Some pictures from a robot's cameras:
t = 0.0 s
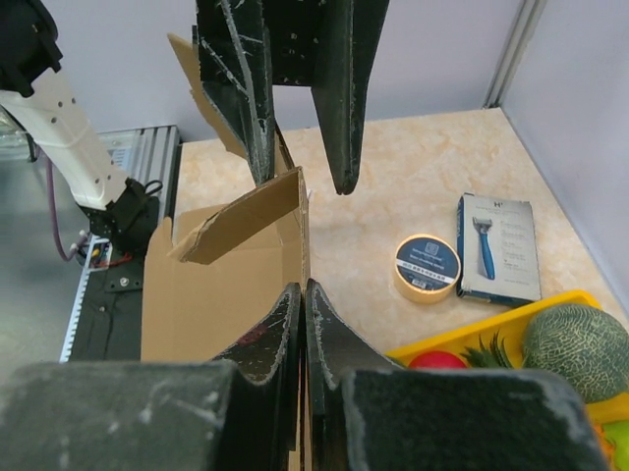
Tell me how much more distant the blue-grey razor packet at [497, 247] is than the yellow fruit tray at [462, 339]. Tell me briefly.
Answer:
Just about 0.102 m.
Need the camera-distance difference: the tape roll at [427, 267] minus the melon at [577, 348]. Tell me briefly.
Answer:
The gap is 0.155 m.
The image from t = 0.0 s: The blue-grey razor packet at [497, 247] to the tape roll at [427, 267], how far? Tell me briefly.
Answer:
They're about 0.124 m apart.
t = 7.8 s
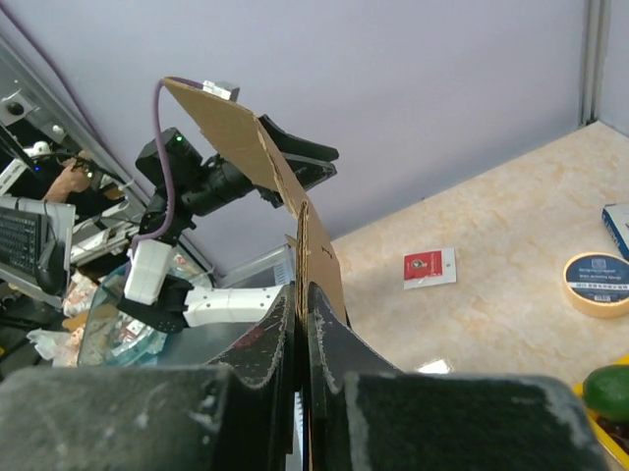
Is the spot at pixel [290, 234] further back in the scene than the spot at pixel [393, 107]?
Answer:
yes
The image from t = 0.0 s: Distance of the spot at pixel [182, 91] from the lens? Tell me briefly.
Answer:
It's 0.795 m away.
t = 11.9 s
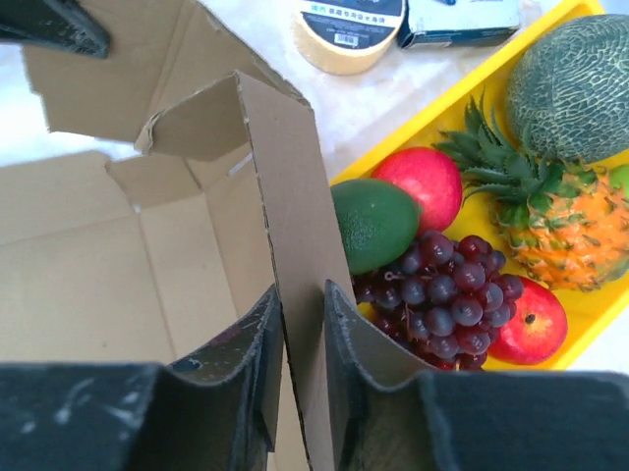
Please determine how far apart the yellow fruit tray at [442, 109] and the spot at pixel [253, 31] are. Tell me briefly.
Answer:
Around 0.185 m.
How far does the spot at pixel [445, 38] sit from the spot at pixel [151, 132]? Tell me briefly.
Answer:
My estimate is 0.314 m.
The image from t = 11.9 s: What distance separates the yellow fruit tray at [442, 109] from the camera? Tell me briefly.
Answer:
Its depth is about 0.310 m.
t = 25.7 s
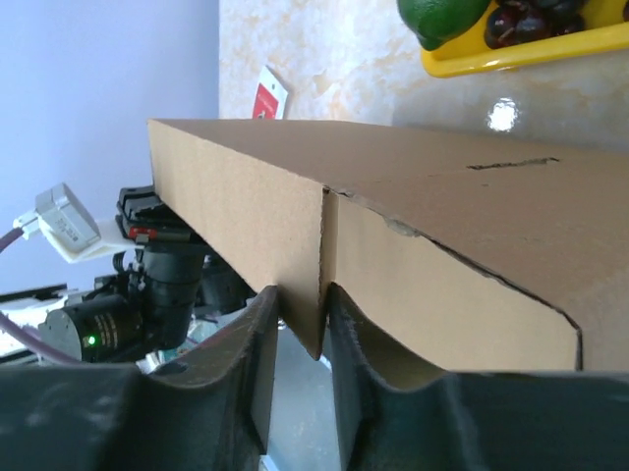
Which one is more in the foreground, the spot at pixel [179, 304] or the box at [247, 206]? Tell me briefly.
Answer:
the box at [247, 206]
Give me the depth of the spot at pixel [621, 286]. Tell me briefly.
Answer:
The depth is 0.088 m.
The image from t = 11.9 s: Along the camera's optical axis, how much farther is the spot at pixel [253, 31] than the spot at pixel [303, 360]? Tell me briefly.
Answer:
I'd say 0.223 m.
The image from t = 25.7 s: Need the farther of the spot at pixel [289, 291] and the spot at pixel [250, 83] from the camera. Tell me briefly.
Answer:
The spot at pixel [250, 83] is the farther one.
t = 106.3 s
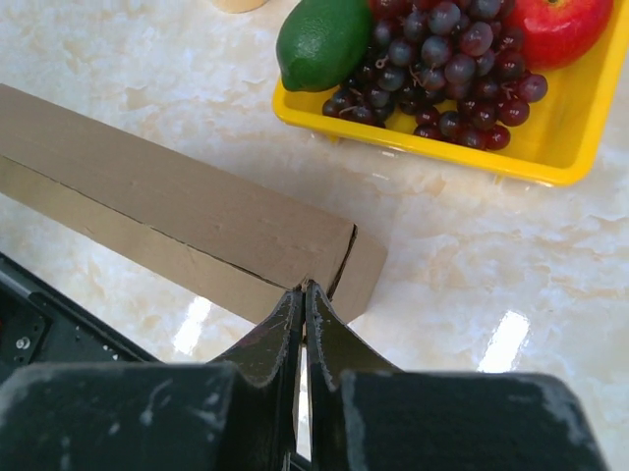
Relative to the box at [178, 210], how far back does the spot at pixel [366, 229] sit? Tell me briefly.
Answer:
0.174 m behind.
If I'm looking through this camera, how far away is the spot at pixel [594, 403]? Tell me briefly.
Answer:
Its depth is about 0.300 m.
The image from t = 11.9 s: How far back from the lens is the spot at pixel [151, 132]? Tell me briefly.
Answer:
Close to 0.150 m.
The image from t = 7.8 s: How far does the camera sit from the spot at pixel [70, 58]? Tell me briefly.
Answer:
Maybe 0.657 m.
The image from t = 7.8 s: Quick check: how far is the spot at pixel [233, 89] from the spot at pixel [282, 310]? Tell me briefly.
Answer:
My estimate is 0.412 m.
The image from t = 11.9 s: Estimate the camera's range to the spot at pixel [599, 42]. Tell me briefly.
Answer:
I'd estimate 0.284 m.
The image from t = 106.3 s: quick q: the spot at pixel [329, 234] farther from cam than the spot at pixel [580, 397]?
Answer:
no
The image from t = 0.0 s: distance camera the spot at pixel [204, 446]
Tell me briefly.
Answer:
The spot at pixel [204, 446] sits about 0.029 m away.
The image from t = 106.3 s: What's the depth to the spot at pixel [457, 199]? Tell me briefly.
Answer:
Roughly 0.342 m.
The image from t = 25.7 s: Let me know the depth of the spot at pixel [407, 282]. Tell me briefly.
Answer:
The spot at pixel [407, 282] sits about 0.112 m away.
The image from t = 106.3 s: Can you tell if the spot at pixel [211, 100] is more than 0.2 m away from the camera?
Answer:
yes
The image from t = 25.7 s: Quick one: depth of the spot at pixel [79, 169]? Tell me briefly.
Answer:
Approximately 0.701 m.
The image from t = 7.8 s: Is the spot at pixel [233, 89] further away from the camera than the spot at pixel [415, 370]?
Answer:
no
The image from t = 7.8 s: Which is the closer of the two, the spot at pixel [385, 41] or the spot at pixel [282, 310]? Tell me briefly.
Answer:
the spot at pixel [282, 310]
